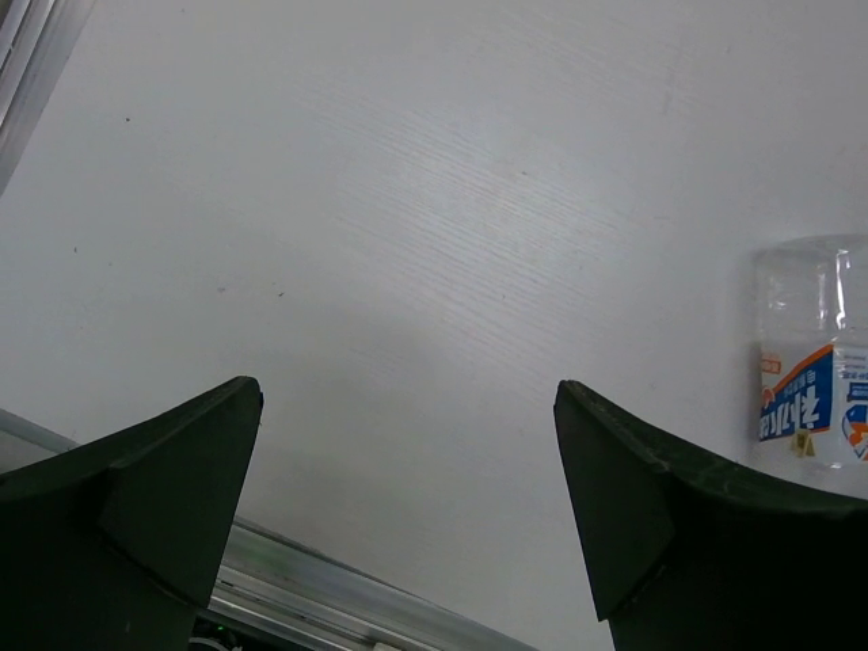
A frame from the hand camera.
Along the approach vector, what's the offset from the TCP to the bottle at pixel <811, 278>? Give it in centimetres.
18.3 centimetres
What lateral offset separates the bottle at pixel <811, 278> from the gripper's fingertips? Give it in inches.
right by 10.9 inches
